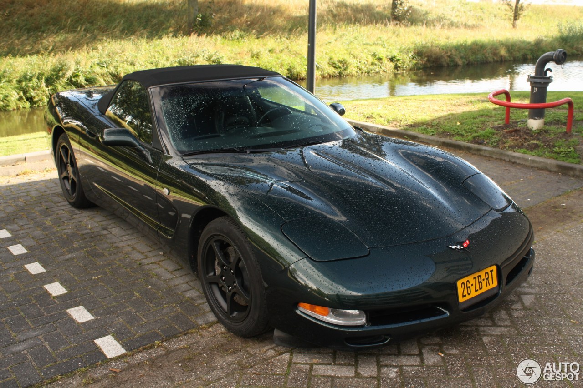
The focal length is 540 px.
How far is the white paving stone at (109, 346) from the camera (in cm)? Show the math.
Endpoints: (94, 340), (125, 352)
Physical size ≈ 20.0 cm
Size in pixels = √((125 − 94)² + (352 − 340)²) = 33 px
Depth = focal length × physical size / size in pixels = 540 × 20.0 / 33 = 327.3 cm
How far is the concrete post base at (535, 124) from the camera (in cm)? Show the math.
Endpoints: (526, 124), (544, 124)
Physical size ≈ 24.6 cm
Size in pixels = 544 − 526 = 18 px
Depth = focal length × physical size / size in pixels = 540 × 24.6 / 18 = 738.0 cm
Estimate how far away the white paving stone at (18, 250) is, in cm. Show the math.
Endpoints: (7, 247), (27, 252)
Physical size ≈ 17.7 cm
Size in pixels = √((27 − 7)² + (252 − 247)²) = 21 px
Depth = focal length × physical size / size in pixels = 540 × 17.7 / 21 = 455.1 cm
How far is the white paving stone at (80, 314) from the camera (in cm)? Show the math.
Endpoints: (66, 309), (94, 318)
Physical size ≈ 18.9 cm
Size in pixels = √((94 − 66)² + (318 − 309)²) = 29 px
Depth = focal length × physical size / size in pixels = 540 × 18.9 / 29 = 351.9 cm
